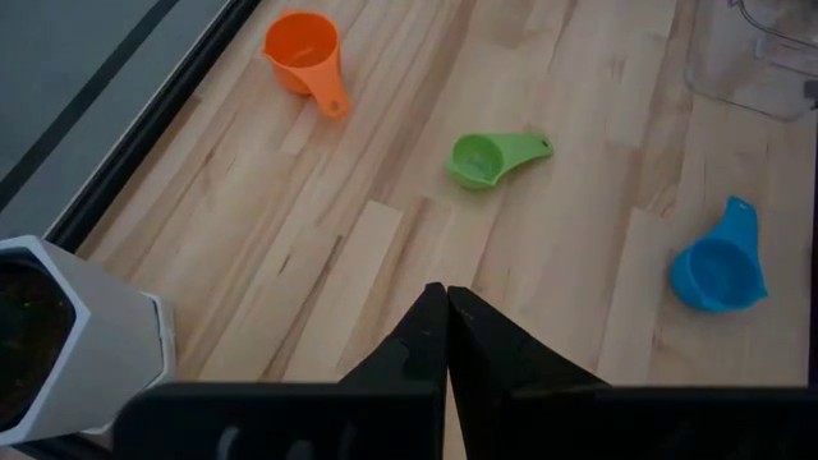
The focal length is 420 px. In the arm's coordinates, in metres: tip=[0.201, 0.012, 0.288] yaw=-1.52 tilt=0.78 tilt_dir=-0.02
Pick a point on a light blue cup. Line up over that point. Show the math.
Light blue cup: pixel (717, 276)
Spot straight below the gripper: (404, 389)
Gap right in the picture ≈ 0.313 m
Gap up in the picture ≈ 0.102 m
Picture right, in the arm's axes = (cos(yaw), sin(yaw)) = (cos(-1.52), sin(-1.52)) = (0.051, -0.999)
Picture up, in the arm's axes = (-sin(yaw), cos(yaw)) = (0.999, 0.051)
Move = gap right × picture right + gap up × picture up = 0.313 × (0.051, -0.999) + 0.102 × (0.999, 0.051) = (0.118, -0.307) m
Goal = tip + move = (0.201, 0.012) + (0.118, -0.307) = (0.319, -0.295) m
Length of the move = √(0.118² + (-0.307)²) = 0.329 m
Lined up to begin with (within 0.02 m)? 0.329 ≥ 0.02, so no
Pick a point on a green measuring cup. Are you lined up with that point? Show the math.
Green measuring cup: pixel (487, 153)
Spot straight below the gripper: (404, 389)
Gap right in the picture ≈ 0.090 m
Gap up in the picture ≈ 0.242 m
Picture right, in the arm's axes = (cos(yaw), sin(yaw)) = (cos(-1.52), sin(-1.52)) = (0.051, -0.999)
Picture up, in the arm's axes = (-sin(yaw), cos(yaw)) = (0.999, 0.051)
Move = gap right × picture right + gap up × picture up = 0.090 × (0.051, -0.999) + 0.242 × (0.999, 0.051) = (0.246, -0.078) m
Goal = tip + move = (0.201, 0.012) + (0.246, -0.078) = (0.447, -0.066) m
Length of the move = √(0.246² + (-0.078)²) = 0.258 m
Lined up (within 0.02 m)? 0.258 ≥ 0.02, so no
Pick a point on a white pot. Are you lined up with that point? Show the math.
White pot: pixel (118, 355)
Spot straight below the gripper: (404, 389)
Gap right in the picture ≈ -0.212 m
Gap up in the picture ≈ 0.017 m
Picture right, in the arm's axes = (cos(yaw), sin(yaw)) = (cos(-1.52), sin(-1.52)) = (0.051, -0.999)
Picture up, in the arm's axes = (-sin(yaw), cos(yaw)) = (0.999, 0.051)
Move = gap right × picture right + gap up × picture up = -0.212 × (0.051, -0.999) + 0.017 × (0.999, 0.051) = (0.006, 0.213) m
Goal = tip + move = (0.201, 0.012) + (0.006, 0.213) = (0.207, 0.225) m
Length of the move = √(0.006² + 0.213²) = 0.213 m
Lined up (within 0.02 m)? 0.213 ≥ 0.02, so no
